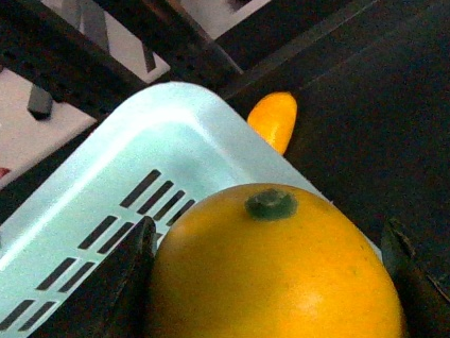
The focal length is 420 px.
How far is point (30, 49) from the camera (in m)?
0.512
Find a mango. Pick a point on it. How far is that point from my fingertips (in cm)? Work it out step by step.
Where the fingertips would meet: at (270, 234), depth ≈ 10.0 cm
Mango: at (269, 305), depth ≈ 6.9 cm
Ahead = object depth - fingertip depth = 6.9 - 10.0 = -3.1 cm
Right of the fingertips ≈ -0.3 cm
Down from the fingertips ≈ 0.5 cm
Distance = √(ahead² + right² + down²) = √((-3.1)² + (-0.3)² + 0.5²) = 3.2 cm
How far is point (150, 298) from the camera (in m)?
0.082
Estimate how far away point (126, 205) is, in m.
0.211
